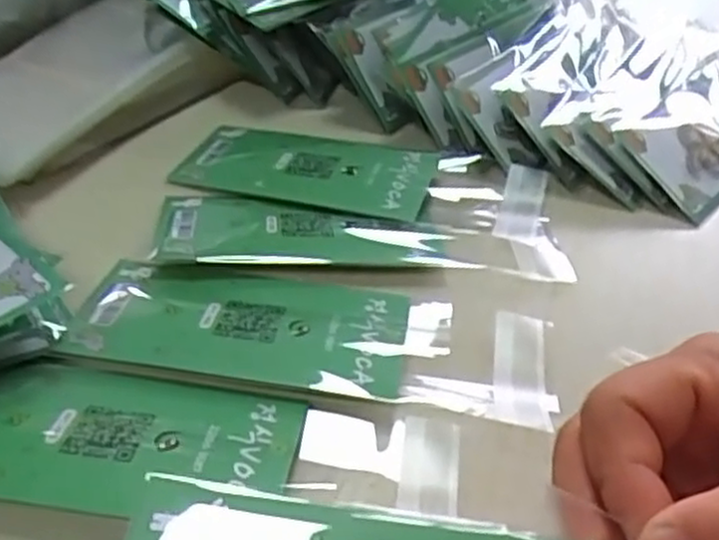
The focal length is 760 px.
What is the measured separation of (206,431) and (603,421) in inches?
5.25

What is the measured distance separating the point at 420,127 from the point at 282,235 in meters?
0.142

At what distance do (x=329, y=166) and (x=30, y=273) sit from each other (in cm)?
17.0

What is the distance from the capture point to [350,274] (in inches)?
13.22

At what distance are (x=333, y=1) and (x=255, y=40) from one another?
0.053 meters

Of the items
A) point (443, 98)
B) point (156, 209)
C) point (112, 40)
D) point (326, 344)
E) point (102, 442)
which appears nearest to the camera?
point (102, 442)

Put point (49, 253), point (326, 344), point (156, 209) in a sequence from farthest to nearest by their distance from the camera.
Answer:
1. point (156, 209)
2. point (49, 253)
3. point (326, 344)

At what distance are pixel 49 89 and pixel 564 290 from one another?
0.934 feet

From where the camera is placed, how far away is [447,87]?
411mm

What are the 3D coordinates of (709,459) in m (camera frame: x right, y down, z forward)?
(0.090, 0.049, 0.196)

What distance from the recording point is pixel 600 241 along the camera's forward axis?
386 mm

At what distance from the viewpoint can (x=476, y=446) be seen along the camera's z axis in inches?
10.68

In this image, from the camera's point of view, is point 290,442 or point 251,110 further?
point 251,110

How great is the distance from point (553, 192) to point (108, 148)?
0.240 meters

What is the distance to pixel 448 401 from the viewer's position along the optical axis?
27.3 cm

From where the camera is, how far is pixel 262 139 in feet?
1.390

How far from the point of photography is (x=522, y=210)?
1.232ft

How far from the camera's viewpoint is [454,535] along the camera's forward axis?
0.170 meters

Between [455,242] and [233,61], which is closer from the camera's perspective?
[455,242]

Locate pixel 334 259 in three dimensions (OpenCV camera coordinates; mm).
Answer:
(-11, -5, 338)

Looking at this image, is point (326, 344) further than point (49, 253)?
No

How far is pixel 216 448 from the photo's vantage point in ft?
0.825

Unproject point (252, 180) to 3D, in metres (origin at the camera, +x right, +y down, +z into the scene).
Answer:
(-0.055, -0.045, 0.389)
